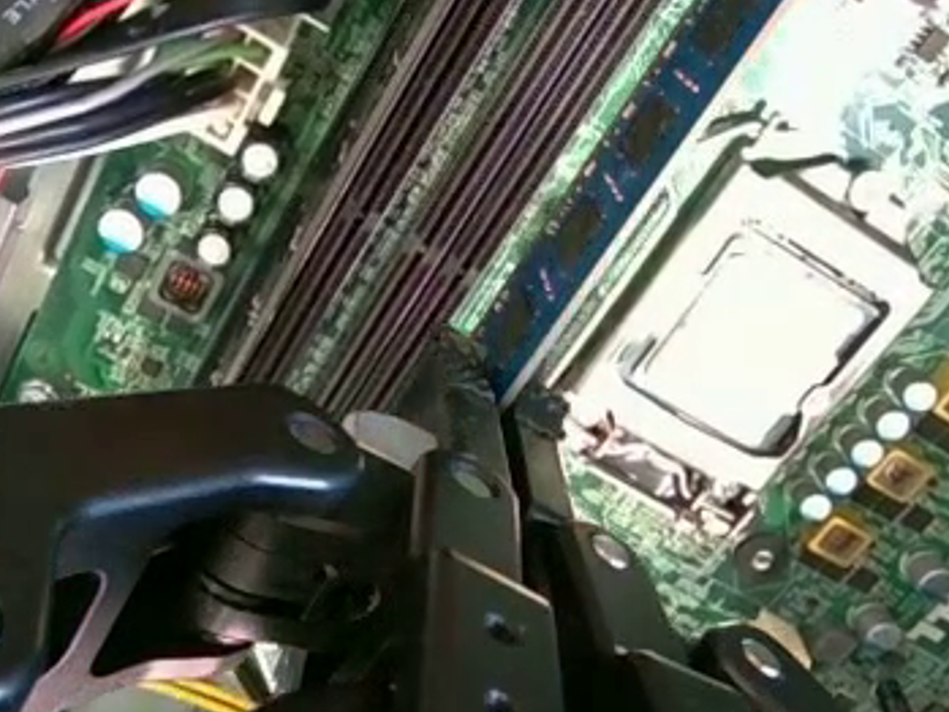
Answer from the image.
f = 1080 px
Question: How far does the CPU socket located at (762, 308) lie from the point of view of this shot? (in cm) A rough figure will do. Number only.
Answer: 20

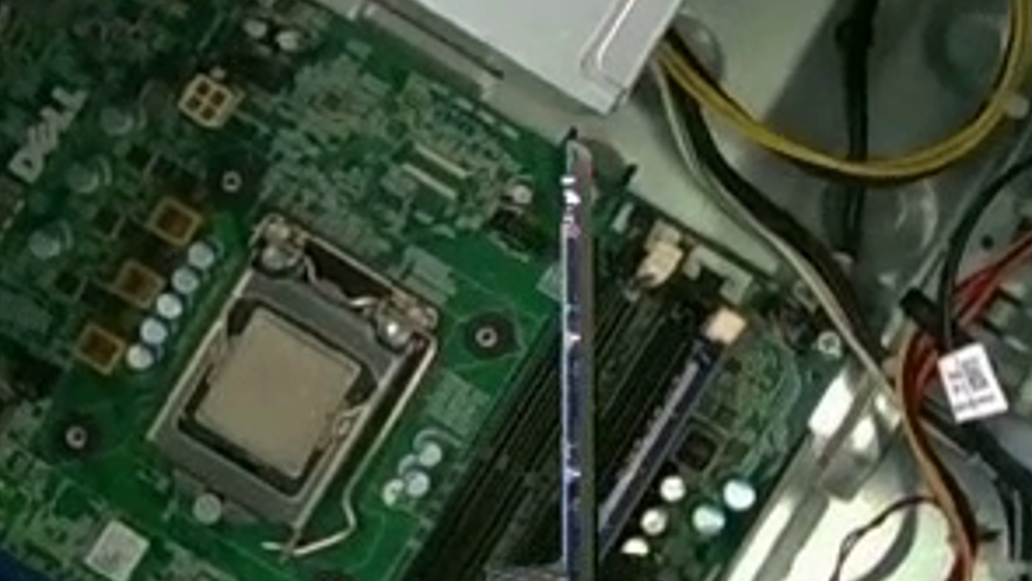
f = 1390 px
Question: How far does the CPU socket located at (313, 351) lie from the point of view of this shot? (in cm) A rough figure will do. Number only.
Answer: 34

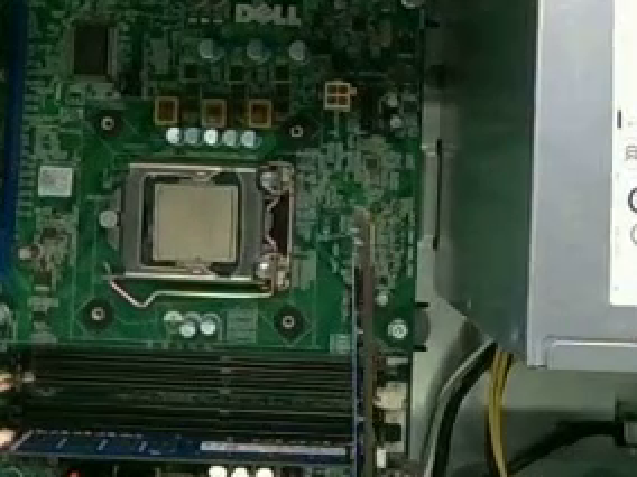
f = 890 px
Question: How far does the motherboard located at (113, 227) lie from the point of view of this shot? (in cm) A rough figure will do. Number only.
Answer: 35

